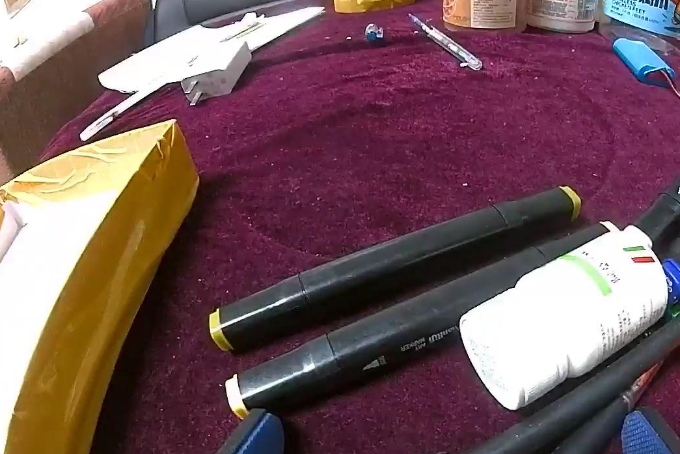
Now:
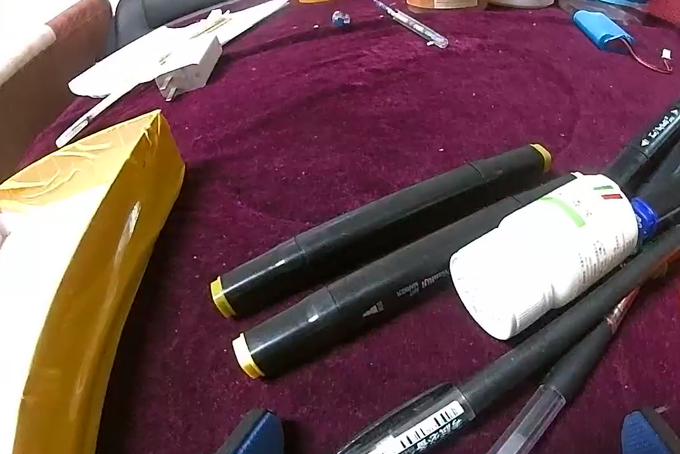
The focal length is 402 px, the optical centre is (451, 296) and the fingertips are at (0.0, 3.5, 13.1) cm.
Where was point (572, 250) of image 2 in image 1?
[593, 321]
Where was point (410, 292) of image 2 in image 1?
[416, 347]
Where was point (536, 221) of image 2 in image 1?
[557, 283]
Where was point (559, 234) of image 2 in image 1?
[581, 301]
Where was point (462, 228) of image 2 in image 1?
[478, 280]
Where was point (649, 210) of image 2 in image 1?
out of view
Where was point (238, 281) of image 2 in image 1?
[236, 317]
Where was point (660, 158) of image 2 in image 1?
out of view
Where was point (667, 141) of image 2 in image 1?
out of view
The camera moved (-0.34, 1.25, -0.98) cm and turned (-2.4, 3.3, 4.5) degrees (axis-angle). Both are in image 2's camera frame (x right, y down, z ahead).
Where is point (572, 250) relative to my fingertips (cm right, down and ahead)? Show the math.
Match in image 1: (593, 321)
Lens distortion: small
Corrected for the turn = (593, 321) rotated by (2.4, -3.3, -4.5) degrees = (568, 294)
Disparity in y = 294 - 250 = 44 px
Pixels from centre = 294 - 296 = -2 px
Depth = (focal length * move down - pixels from centre * move ahead) / disparity = (402 * 1.25 - (-2) * (-0.98)) / 44 = (502.5 - 1.96) / 44 = 500.54 / 44 = 11.4 cm
Right of the camera ~ 3.6 cm
Down from the camera ~ -1.3 cm
From the fingertips = (right, down, depth) - fingertips = (3.6, -1.3, 11.4) - (0.0, 3.5, 13.1) = (3.6, -4.8, -1.7) cm
Is that point where the fingertips would close? no
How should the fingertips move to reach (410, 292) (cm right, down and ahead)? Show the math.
Match in image 1: (416, 347)
Lens distortion: small
Corrected for the turn = (416, 347) rotated by (2.4, -3.3, -4.5) degrees = (396, 334)
Disparity in y = 334 - 292 = 42 px
Pixels from centre = 334 - 296 = 38 px
Depth = (focal length * move down - pixels from centre * move ahead) / disparity = (402 * 1.25 - 38 * (-0.98)) / 42 = (502.5 - (-37.24)) / 42 = 539.74 / 42 = 12.9 cm
Right of the camera = (x - centre x) * depth / focal length = (410 - 451) * 12.9 / 402 = -1.3 cm
Down from the camera = (y - centre y) * depth / focal length = (292 - 296) * 12.9 / 402 = -0.1 cm
From the fingertips = (right, down, depth) - fingertips = (-1.3, -0.1, 12.9) - (0.0, 3.5, 13.1) = (-1.3, -3.6, -0.2) cm
Is that point where the fingertips would close? no
